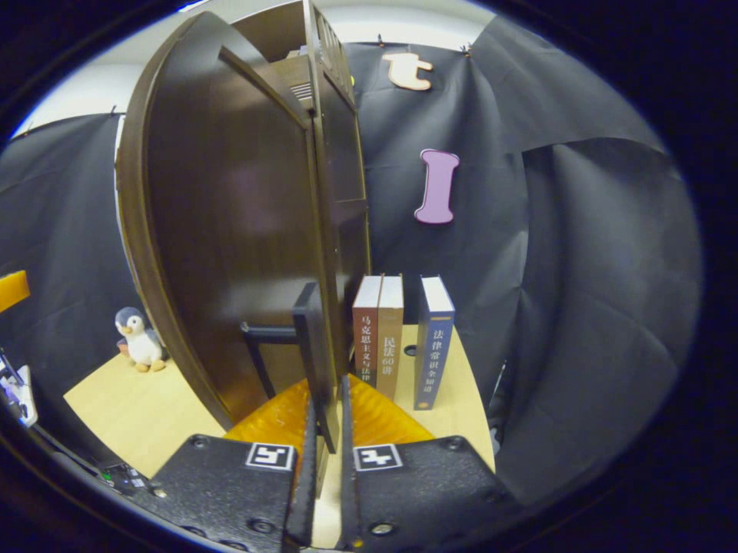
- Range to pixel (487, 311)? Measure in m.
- 0.958 m
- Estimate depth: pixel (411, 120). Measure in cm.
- 72.3 cm
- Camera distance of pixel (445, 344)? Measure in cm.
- 37.5 cm
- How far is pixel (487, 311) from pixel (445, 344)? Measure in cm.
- 70.1 cm
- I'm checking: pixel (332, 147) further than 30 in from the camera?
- no
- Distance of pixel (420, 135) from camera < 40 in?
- yes
